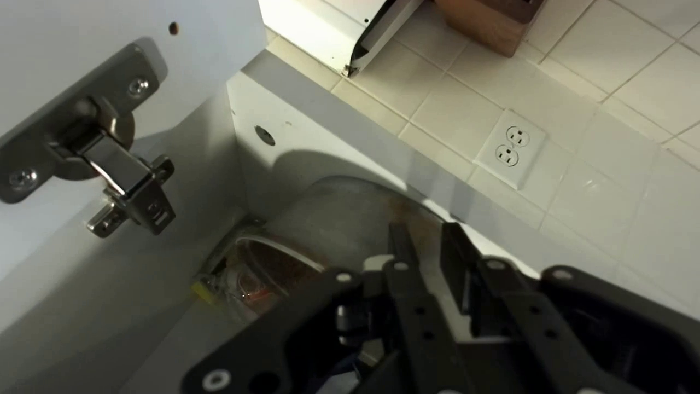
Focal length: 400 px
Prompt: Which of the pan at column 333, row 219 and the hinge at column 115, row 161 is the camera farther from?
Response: the pan

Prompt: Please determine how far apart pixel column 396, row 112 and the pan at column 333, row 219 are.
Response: 387 mm

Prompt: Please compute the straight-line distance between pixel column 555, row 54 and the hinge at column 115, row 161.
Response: 607 mm

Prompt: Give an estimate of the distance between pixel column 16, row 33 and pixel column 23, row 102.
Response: 20 mm

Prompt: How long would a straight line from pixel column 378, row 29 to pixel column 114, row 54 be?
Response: 411 mm

